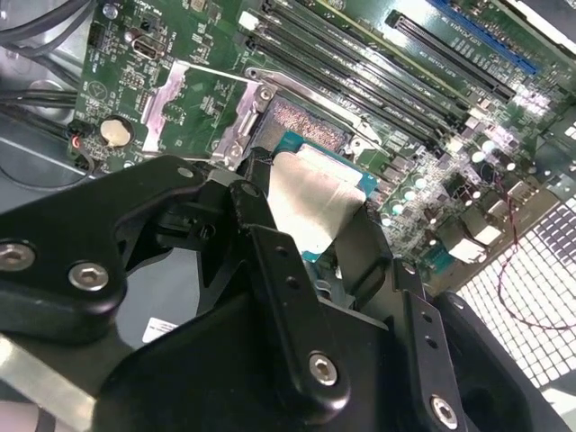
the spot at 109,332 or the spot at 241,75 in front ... spot at 109,332
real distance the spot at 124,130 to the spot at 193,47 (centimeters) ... 7.3
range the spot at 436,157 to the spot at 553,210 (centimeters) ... 8.4
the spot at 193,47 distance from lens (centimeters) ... 21.5
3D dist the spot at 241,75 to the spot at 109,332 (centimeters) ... 19.4
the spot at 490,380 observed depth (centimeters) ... 9.0
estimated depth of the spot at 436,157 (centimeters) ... 23.6
